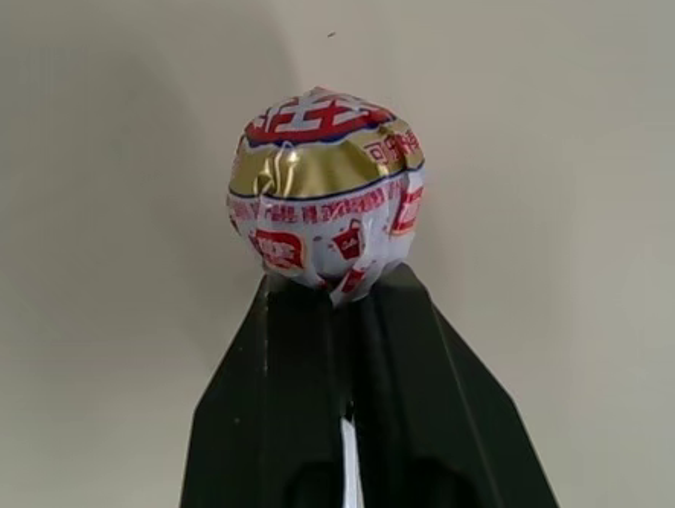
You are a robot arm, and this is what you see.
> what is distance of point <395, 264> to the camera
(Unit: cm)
8.0 cm
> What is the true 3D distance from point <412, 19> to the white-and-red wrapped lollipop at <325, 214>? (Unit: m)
0.048 m
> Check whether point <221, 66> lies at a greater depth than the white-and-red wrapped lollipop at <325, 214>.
yep
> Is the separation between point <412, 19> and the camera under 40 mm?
nope
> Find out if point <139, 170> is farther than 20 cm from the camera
nope
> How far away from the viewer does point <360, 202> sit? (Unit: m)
0.073 m
